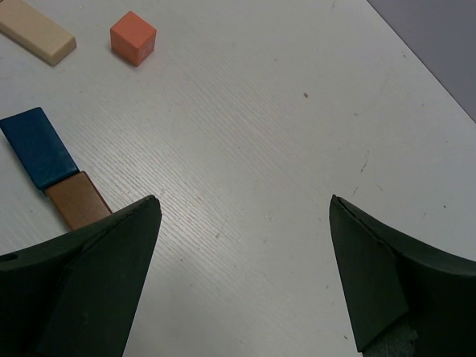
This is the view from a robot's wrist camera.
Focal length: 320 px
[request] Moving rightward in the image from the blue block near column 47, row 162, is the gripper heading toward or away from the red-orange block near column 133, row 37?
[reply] Toward.
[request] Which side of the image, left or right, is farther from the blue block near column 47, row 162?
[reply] Right.
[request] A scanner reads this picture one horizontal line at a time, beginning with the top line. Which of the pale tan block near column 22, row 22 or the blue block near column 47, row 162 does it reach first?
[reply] The pale tan block.
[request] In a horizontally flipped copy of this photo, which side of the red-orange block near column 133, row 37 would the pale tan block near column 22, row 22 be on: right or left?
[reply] Right.
